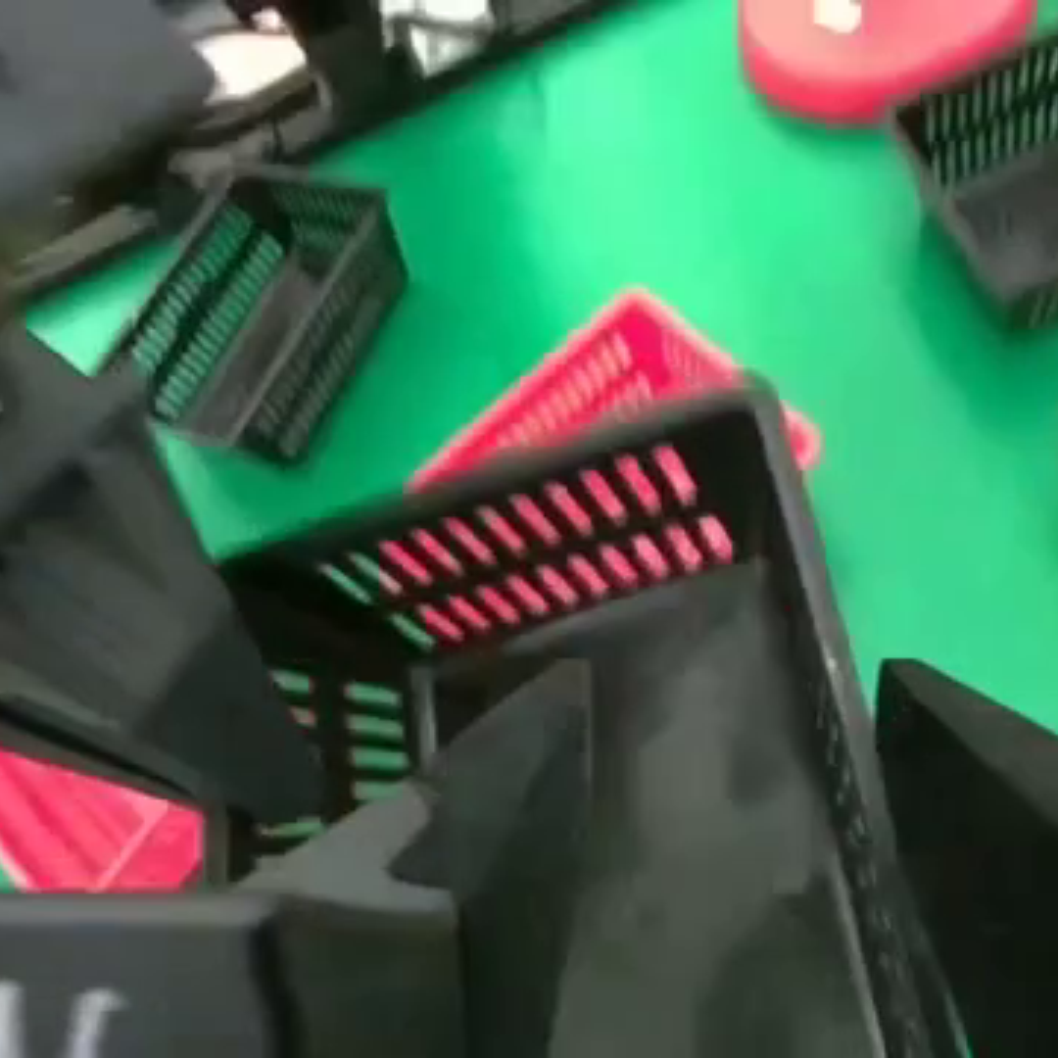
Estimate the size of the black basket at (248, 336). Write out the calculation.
Physical span ≈ 14.8 cm
Edge pixels: (191, 432), (339, 189)
Apparent span = √((339 − 191)² + (432 − 189)²) = 285 px
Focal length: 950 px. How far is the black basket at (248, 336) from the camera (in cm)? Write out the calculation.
Distance = focal length × physical span ÷ apparent span = 950 × 14.8 ÷ 285 = 49.3 cm
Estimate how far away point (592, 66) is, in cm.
52.4
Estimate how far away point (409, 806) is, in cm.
6.9
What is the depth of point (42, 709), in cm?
14.8
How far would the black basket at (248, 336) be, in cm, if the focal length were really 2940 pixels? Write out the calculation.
Distance = focal length × physical span ÷ apparent span = 2940 × 14.8 ÷ 285 = 152.7 cm
